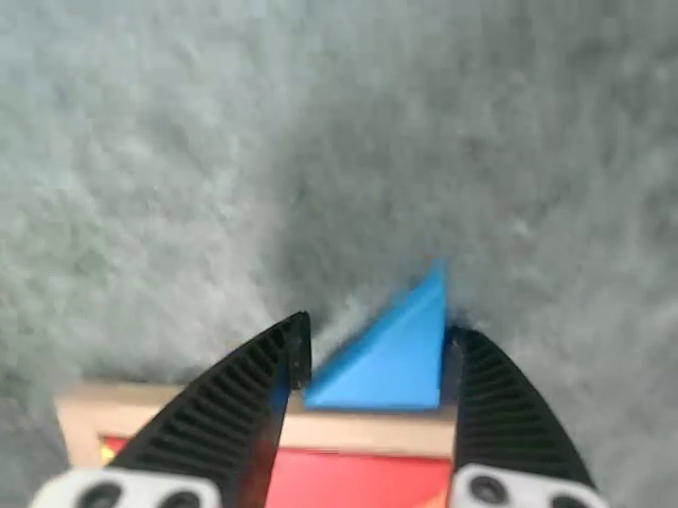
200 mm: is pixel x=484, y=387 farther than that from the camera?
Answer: No.
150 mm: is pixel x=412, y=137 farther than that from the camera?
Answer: No.
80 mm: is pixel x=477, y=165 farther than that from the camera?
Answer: Yes.
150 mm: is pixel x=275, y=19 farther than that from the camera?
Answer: No.
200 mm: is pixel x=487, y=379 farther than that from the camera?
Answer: No.
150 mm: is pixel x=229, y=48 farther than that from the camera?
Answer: No.
